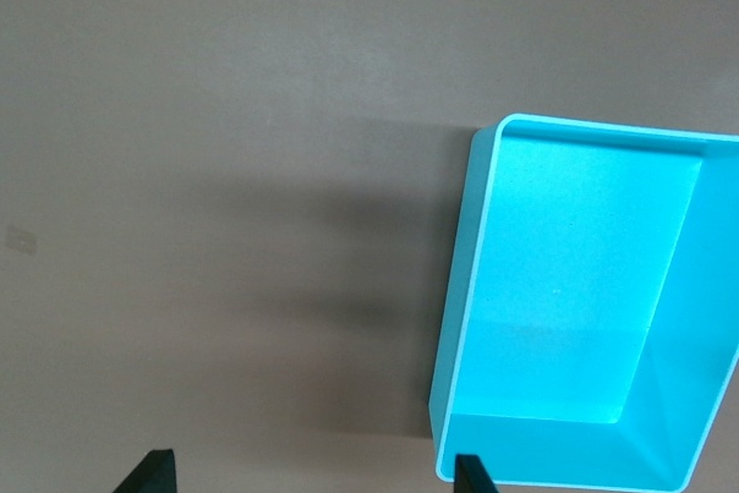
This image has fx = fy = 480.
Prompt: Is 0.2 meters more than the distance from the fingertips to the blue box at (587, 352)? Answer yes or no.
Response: No.

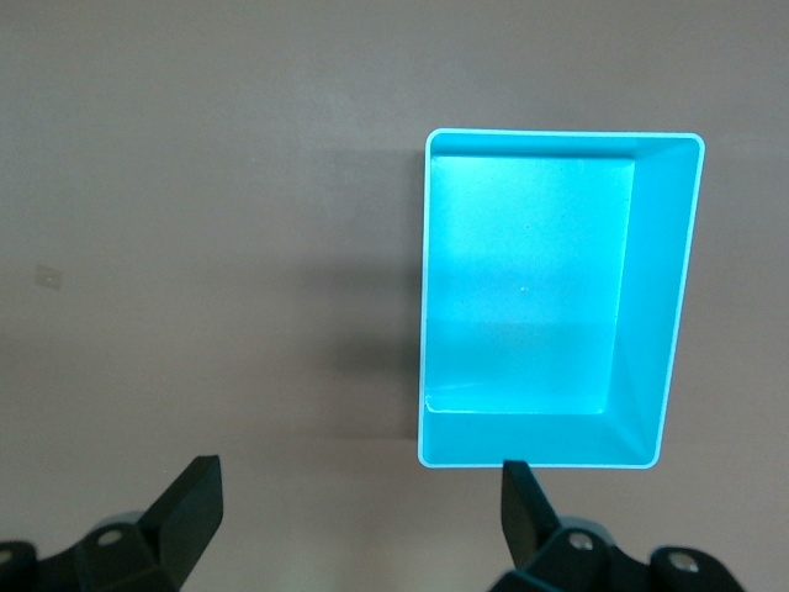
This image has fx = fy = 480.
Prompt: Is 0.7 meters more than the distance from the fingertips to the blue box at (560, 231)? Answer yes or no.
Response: Yes.

